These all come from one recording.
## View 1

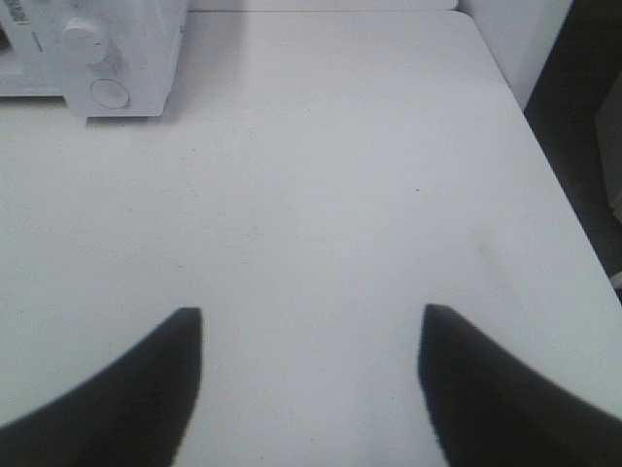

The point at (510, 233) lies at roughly 17.9 inches from the camera.
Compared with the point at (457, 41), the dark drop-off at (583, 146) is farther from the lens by 39.8 inches.
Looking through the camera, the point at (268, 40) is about 25.9 inches away.
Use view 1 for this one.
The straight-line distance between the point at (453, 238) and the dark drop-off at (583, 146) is 58.8 inches.
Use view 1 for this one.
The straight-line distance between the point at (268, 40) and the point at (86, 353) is 18.1 inches.
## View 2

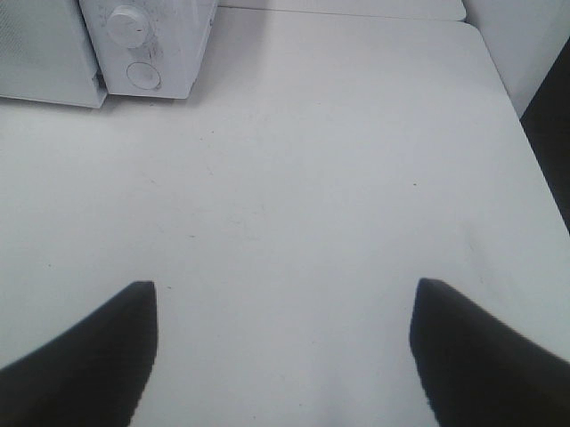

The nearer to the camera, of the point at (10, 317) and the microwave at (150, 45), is the point at (10, 317).
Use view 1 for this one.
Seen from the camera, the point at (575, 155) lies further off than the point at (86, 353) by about 50.4 inches.
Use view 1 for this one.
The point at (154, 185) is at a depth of 18.9 inches.
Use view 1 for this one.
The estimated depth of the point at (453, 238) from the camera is 17.6 inches.
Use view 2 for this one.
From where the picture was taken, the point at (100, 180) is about 18.2 inches away.
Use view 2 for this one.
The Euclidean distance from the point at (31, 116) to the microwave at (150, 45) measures 6.8 inches.
